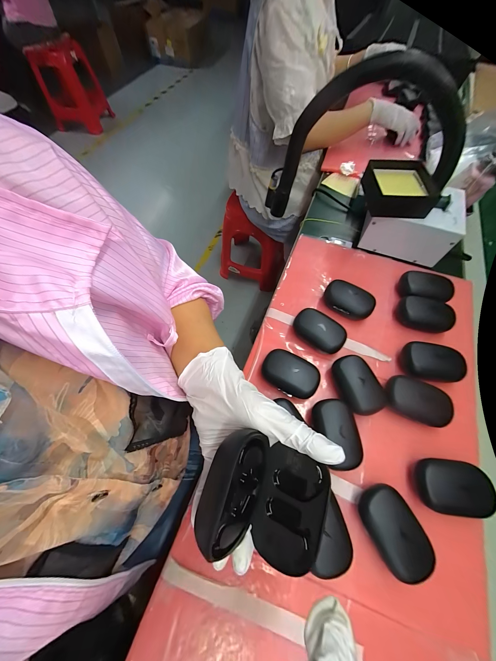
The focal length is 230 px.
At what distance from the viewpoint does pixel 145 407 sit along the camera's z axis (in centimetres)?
20.3

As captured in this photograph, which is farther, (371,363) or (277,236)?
(277,236)

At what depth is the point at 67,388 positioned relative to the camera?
158 mm

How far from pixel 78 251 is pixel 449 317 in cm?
50.6

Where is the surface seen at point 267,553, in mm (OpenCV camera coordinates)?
(15, 174, 179)

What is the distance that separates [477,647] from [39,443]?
45.3 cm

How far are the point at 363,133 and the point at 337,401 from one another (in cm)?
78.4

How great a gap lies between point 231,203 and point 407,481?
1.132 metres

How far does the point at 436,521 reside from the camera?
0.910 feet

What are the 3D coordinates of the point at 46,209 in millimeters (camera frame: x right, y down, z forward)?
(-117, -71, 134)

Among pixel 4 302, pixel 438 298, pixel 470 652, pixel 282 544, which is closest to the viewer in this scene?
pixel 4 302

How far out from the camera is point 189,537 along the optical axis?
0.914 ft

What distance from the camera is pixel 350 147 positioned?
691 mm

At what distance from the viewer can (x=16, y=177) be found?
0.126 m

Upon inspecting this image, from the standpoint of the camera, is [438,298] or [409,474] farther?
[438,298]

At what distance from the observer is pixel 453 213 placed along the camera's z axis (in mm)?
414

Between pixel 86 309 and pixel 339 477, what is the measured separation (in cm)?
34.3

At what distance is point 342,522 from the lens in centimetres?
26.5

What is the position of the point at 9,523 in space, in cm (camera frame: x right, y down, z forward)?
(-13.7, 11.1, 13.2)

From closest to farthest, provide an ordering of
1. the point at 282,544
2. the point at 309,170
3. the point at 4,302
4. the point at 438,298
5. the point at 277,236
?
the point at 4,302
the point at 282,544
the point at 438,298
the point at 309,170
the point at 277,236

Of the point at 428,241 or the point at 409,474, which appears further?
the point at 428,241

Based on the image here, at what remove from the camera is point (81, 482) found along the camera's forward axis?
157mm

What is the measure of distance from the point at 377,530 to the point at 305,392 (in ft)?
0.538
